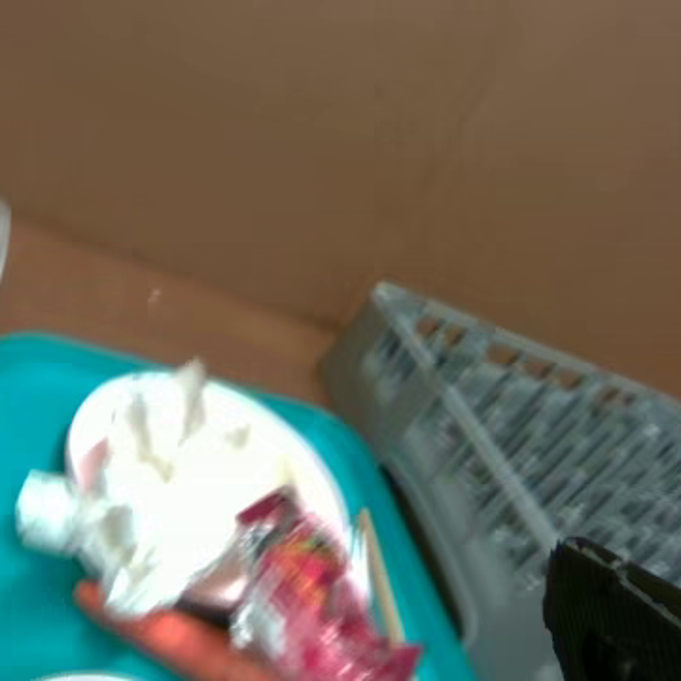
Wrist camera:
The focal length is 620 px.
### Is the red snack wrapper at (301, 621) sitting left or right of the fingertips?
right

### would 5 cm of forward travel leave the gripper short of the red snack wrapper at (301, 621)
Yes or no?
yes

